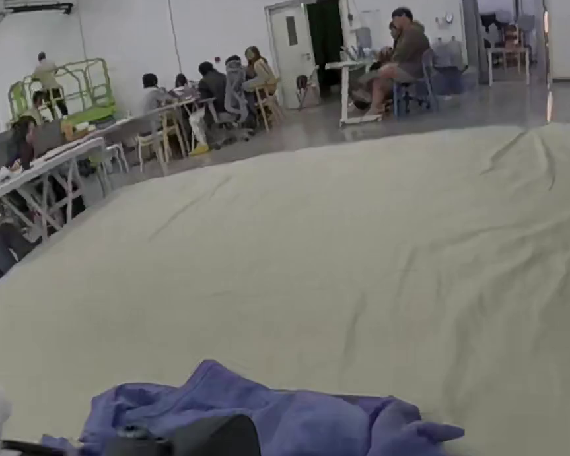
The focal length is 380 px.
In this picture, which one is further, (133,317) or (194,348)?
(133,317)

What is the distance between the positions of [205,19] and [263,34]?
124.9cm

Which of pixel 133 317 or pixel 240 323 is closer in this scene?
pixel 240 323

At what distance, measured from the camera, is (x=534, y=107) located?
3.777 meters

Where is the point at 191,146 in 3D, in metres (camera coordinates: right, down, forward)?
(-1.351, -1.113, 5.203)

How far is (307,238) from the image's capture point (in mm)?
653

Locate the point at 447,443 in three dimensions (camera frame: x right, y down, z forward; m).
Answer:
(0.117, 0.173, 0.246)

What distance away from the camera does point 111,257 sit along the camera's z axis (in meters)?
0.868

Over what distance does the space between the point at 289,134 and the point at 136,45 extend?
15.959 ft

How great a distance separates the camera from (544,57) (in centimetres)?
524.9

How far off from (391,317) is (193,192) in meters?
0.883

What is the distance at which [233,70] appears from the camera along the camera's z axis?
4570mm

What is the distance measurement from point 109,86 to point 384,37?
5.698 m

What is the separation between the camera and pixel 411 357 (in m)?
0.344

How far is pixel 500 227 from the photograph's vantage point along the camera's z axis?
1.663 ft

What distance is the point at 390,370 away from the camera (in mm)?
337

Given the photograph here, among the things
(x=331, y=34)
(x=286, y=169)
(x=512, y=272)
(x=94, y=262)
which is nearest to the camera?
(x=512, y=272)

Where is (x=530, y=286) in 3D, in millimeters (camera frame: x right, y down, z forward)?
(284, 69, 370)

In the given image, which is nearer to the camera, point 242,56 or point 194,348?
point 194,348

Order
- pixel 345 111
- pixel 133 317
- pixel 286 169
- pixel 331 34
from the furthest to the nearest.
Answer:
1. pixel 331 34
2. pixel 345 111
3. pixel 286 169
4. pixel 133 317

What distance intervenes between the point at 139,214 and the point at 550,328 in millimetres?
1102

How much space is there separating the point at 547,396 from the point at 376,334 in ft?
0.633

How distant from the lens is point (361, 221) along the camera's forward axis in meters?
0.658
